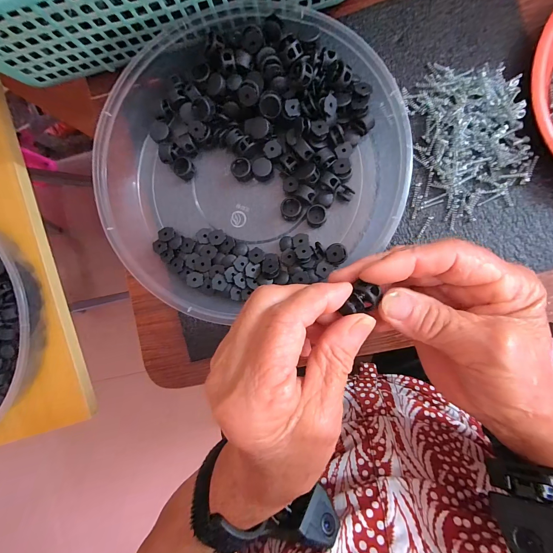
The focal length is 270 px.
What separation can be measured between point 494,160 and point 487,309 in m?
0.143

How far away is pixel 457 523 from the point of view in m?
0.188

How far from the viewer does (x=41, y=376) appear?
27.2 centimetres

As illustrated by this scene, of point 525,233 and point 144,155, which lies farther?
point 144,155

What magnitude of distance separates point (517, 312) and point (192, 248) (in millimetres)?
221

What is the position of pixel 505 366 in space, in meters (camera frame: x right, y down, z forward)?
(0.105, 0.041, 0.123)

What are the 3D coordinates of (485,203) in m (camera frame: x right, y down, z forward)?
(0.168, -0.059, 0.215)

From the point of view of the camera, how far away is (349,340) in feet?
0.457

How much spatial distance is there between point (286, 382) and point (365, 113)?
8.16 inches

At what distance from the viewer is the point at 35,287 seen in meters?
0.269

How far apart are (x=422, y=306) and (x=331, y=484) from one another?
0.193m

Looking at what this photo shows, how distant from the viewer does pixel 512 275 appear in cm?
13.3

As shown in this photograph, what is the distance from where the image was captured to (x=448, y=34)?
0.718 ft

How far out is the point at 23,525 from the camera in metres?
1.221

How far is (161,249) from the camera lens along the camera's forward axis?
0.236 meters

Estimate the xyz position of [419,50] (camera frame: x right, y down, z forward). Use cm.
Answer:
(11.8, -18.7, 22.1)

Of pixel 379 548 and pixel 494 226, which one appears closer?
pixel 379 548

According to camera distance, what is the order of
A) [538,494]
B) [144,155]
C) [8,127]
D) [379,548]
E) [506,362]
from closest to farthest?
[506,362], [538,494], [379,548], [144,155], [8,127]

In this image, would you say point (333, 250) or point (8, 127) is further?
point (8, 127)

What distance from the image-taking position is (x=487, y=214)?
215 mm

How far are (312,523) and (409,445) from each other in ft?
0.383

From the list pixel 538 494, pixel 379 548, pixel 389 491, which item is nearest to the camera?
pixel 538 494

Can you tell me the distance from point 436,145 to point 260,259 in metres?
0.168
